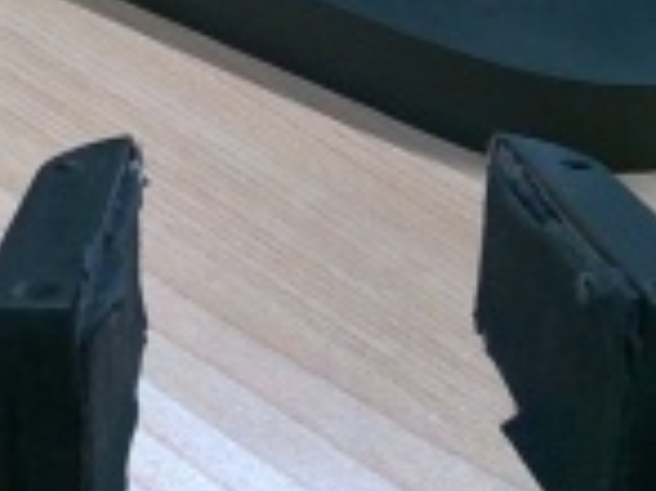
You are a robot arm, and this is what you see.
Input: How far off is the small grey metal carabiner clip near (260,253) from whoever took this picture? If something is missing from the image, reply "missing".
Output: missing
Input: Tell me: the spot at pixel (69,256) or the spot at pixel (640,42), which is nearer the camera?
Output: That's the spot at pixel (69,256).
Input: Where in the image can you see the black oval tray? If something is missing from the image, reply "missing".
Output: (403,82)
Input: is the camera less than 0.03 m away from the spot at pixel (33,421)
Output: No.
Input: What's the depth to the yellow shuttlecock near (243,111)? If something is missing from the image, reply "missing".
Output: missing
